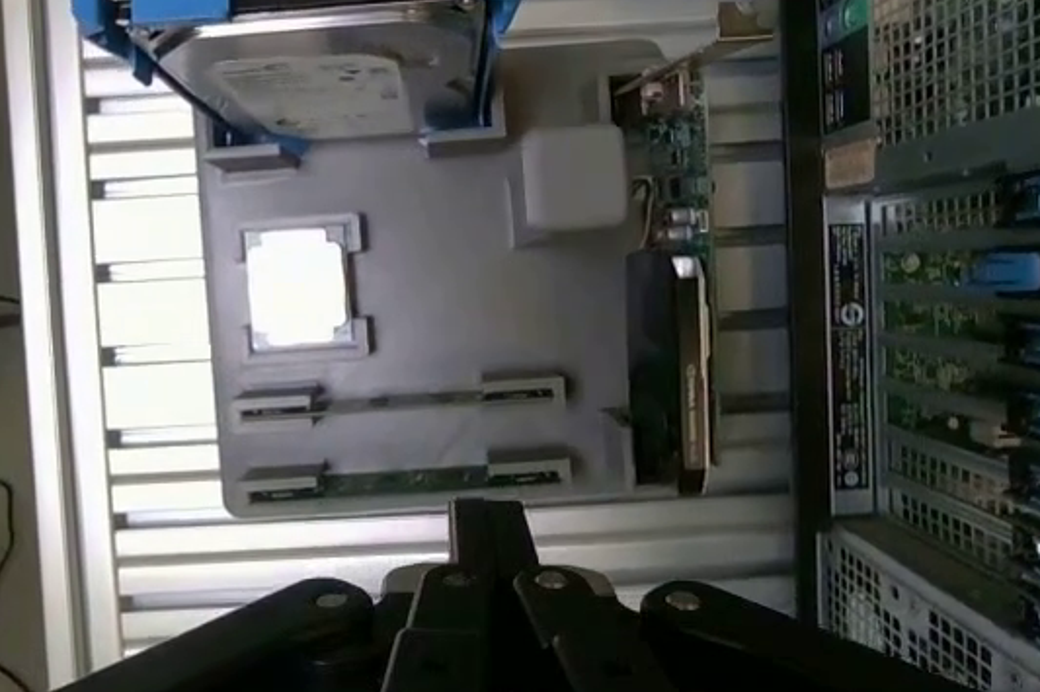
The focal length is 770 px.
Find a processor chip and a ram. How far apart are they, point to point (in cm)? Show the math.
Processor chip: pixel (297, 291), depth ≈ 34.2 cm
Ram: pixel (391, 484), depth ≈ 35.2 cm
Difference across the image ≈ 9.8 cm
Depth difference = 35.2 − 34.2 = 1.0 cm
Distance = √(difference across the image² + depth difference²) = √(9.8² + 1.0²) = 9.9 cm
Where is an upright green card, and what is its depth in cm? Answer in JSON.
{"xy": [668, 283], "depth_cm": 28.4}
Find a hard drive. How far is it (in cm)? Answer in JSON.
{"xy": [317, 76], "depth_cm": 25.1}
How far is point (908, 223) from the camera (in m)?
0.31
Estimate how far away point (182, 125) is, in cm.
36.3
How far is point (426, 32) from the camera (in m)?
0.22
